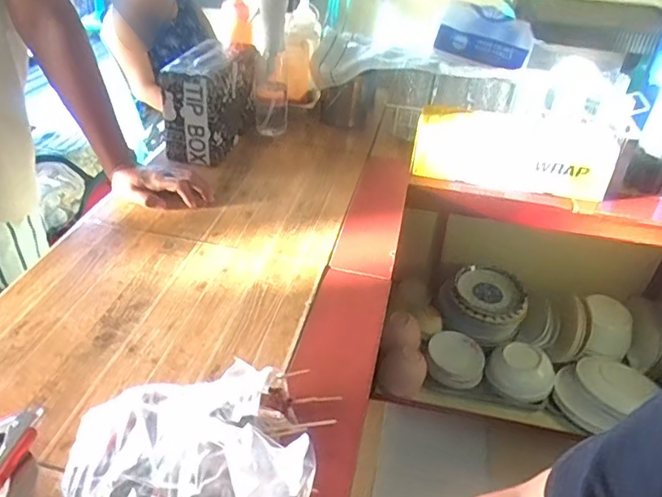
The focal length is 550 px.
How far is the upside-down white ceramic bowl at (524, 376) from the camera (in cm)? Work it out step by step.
Edge pixels: (484, 372), (555, 373)
True size ≈ 19.1 cm
Apparent size = √((555 - 484)² + (373 - 372)²) = 71 px
Distance = focal length × true size / apparent size = 550 × 19.1 / 71 = 148.0 cm
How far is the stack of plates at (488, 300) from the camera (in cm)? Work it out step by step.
Edge pixels: (437, 305), (528, 305)
True size ≈ 26.4 cm
Apparent size = 528 - 437 = 91 px
Distance = focal length × true size / apparent size = 550 × 26.4 / 91 = 159.6 cm
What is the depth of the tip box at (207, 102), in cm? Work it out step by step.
Edge pixels: (208, 40), (207, 166)
True size ≈ 26.5 cm
Apparent size = √((208 - 207)² + (166 - 40)²) = 126 px
Distance = focal length × true size / apparent size = 550 × 26.5 / 126 = 115.7 cm
